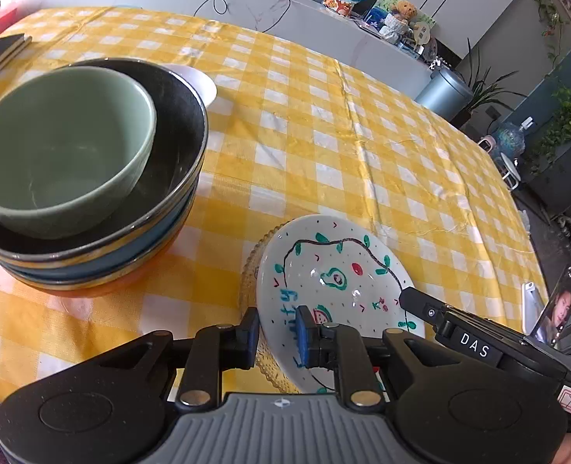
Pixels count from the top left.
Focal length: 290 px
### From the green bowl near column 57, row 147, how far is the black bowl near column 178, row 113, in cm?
7.6

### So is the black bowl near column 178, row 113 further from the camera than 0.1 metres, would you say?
Yes.

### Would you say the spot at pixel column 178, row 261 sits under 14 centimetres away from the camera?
No.

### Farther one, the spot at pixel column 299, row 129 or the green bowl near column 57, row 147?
spot at pixel column 299, row 129

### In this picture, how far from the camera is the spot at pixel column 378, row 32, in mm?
1364

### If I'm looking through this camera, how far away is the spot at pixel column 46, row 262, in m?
0.074

